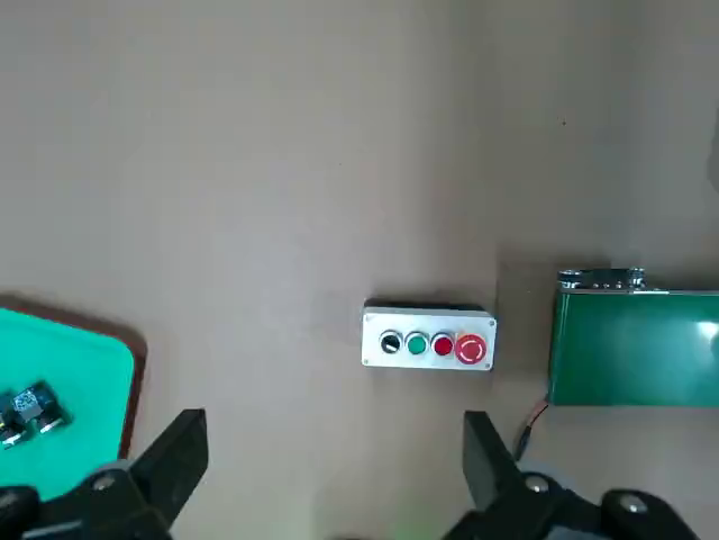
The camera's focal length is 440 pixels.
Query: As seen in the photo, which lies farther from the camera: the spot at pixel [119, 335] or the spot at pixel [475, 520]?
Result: spot at pixel [119, 335]
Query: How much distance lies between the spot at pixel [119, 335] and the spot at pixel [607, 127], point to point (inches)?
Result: 29.0
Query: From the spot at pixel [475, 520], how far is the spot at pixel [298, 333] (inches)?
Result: 22.2
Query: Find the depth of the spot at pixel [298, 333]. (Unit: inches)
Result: 24.8
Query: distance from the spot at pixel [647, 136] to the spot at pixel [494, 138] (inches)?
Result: 7.9
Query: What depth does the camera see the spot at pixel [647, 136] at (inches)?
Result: 22.4
